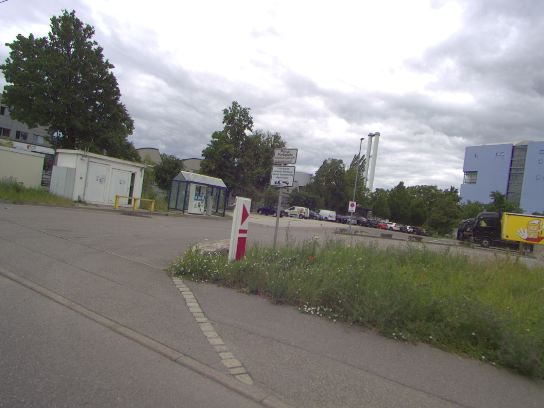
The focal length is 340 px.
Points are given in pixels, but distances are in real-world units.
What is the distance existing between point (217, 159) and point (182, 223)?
24.4 meters

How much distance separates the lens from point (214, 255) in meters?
6.84

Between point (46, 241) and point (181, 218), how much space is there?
15459 mm

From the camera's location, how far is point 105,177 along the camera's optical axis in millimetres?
22584

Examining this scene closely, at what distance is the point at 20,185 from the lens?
18951 mm

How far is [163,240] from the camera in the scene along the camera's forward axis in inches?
431

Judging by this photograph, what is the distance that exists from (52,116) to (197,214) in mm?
13470

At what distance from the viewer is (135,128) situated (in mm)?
33755

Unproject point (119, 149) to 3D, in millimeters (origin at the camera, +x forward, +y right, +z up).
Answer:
(29758, -13244, 4512)

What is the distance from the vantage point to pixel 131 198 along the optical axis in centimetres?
2191

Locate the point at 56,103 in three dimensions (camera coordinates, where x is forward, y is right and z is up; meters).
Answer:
(26.52, -16.50, 7.44)

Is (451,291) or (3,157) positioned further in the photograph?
(3,157)

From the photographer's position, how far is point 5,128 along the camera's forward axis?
54714mm

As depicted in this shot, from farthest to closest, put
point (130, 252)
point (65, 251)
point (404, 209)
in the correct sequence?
1. point (404, 209)
2. point (130, 252)
3. point (65, 251)

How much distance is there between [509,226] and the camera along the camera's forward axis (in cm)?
3553

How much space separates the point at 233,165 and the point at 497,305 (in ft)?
138

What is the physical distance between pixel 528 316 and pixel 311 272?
3110 millimetres

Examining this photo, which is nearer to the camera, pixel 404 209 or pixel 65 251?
pixel 65 251

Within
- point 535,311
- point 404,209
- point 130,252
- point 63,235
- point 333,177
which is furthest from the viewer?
point 404,209

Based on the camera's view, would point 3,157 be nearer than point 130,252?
No

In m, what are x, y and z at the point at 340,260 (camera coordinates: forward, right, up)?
(6.41, 1.33, -1.05)

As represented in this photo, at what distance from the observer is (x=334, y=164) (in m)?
69.3

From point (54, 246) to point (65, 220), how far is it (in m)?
6.24
